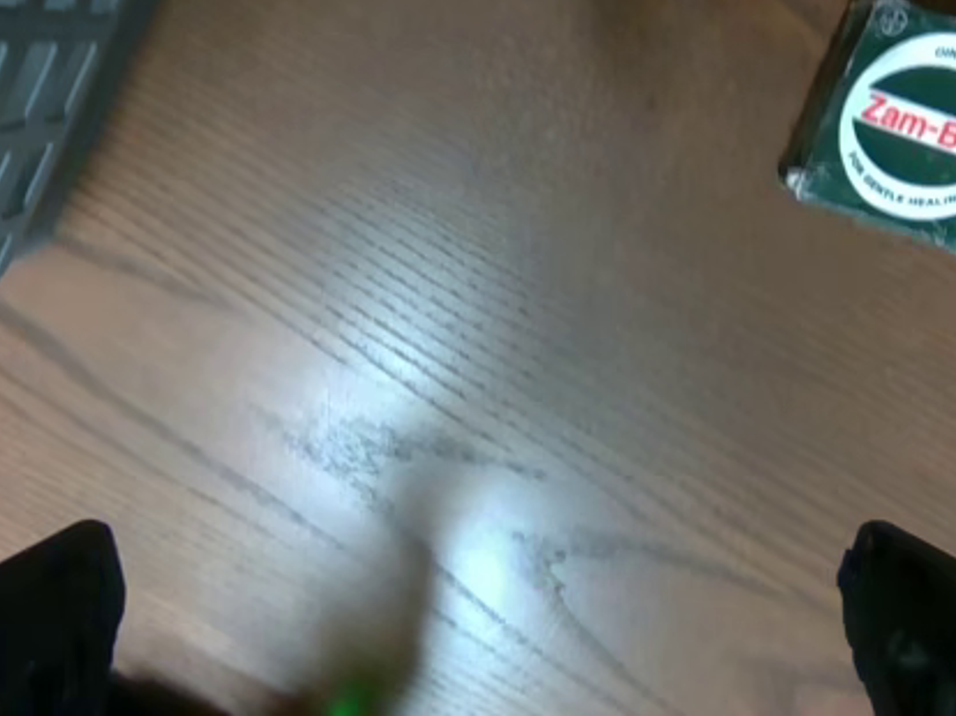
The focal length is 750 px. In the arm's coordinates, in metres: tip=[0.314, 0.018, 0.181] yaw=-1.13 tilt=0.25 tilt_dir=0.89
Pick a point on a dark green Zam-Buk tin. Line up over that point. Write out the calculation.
Dark green Zam-Buk tin: at (938, 91)
Where the gripper would land: (528, 273)
Error right in the image ≈ 0.124 m
Error up in the image ≈ 0.066 m
Image right, in the arm's axes = (cos(yaw), sin(yaw)) = (cos(-1.13), sin(-1.13)) = (0.427, -0.904)
Image up, in the arm's axes = (-sin(yaw), cos(yaw)) = (0.904, 0.427)
Move = error right * image right + error up * image up = 0.124 * (0.427, -0.904) + 0.066 * (0.904, 0.427) = (0.113, -0.084) m
New position = tip + move = (0.314, 0.018) + (0.113, -0.084) = (0.427, -0.066) m
Distance to move = sqrt(0.113^2 + (-0.084)^2) = 0.141 m
Lined up before moving (within 0.02 m)? 0.141 >= 0.02, so no
